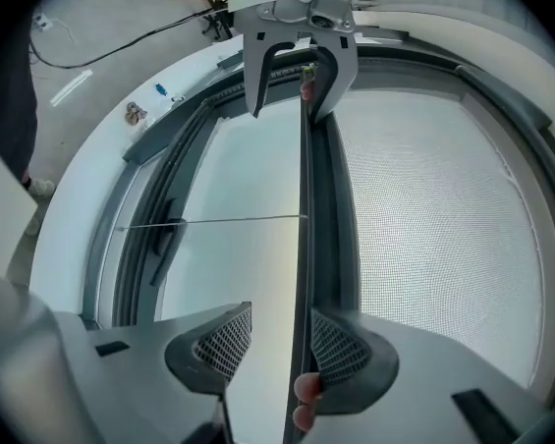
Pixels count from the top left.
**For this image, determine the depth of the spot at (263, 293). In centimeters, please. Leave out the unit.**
18

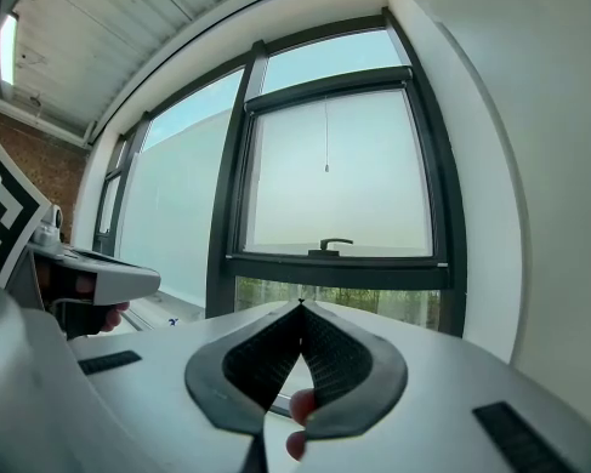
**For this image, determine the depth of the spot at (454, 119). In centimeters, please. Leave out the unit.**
38

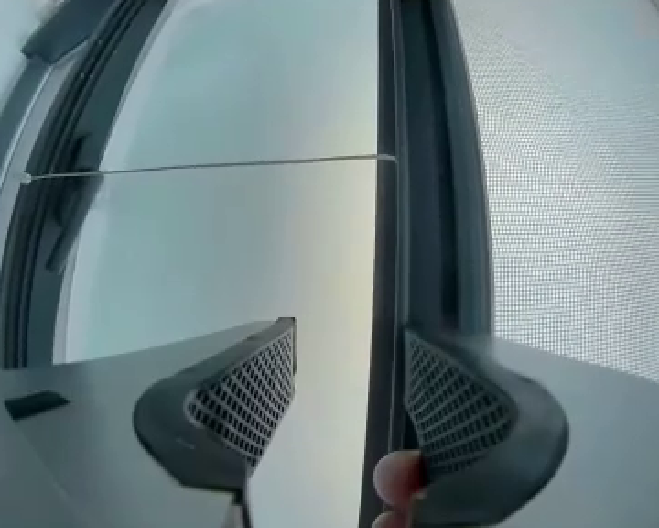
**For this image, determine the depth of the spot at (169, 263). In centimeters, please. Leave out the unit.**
25

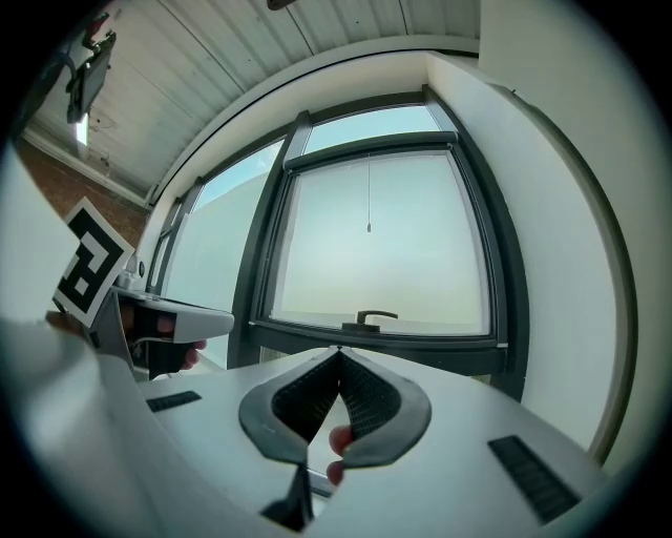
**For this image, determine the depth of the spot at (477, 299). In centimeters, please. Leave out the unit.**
40

